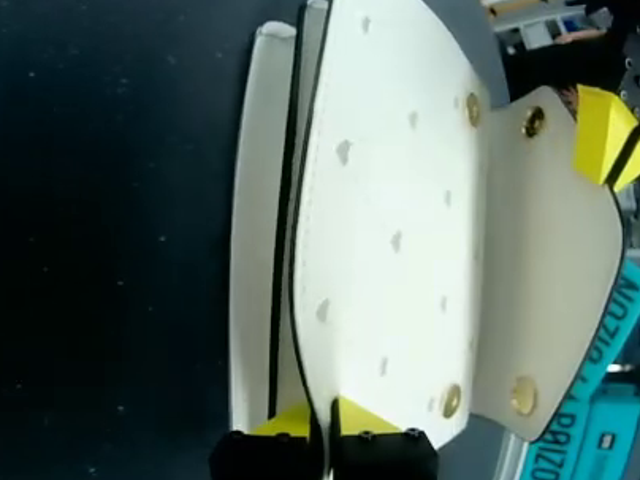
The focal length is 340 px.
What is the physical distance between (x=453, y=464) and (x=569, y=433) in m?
0.66

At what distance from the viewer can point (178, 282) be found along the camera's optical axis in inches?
4.00

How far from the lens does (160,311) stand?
0.10 m

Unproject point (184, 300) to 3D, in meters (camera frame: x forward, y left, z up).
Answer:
(0.103, 0.044, -0.019)

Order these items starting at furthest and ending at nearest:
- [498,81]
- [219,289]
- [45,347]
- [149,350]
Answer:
[498,81] > [219,289] > [149,350] > [45,347]

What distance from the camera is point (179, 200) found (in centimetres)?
10.4

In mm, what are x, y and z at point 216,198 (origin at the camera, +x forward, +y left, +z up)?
(114, 36, 15)

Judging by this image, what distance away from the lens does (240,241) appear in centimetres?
11.9

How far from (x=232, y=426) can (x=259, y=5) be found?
184 millimetres

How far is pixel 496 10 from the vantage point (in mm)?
2414

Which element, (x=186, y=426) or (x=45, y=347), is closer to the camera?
(x=45, y=347)

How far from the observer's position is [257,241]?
0.409 feet

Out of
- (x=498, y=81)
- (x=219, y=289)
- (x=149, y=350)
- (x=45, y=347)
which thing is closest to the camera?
(x=45, y=347)

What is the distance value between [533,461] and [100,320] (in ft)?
3.29

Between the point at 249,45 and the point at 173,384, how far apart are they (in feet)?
0.45

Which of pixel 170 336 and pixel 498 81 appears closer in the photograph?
pixel 170 336

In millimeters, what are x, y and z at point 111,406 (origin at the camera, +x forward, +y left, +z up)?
(80, 65, -50)

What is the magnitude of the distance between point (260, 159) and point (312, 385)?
8.5 cm

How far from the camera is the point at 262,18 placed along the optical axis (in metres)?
0.13

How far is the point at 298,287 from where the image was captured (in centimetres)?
9.9

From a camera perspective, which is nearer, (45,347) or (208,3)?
(45,347)

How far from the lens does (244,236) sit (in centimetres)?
12.1

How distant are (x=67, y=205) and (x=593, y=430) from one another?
39.53 inches
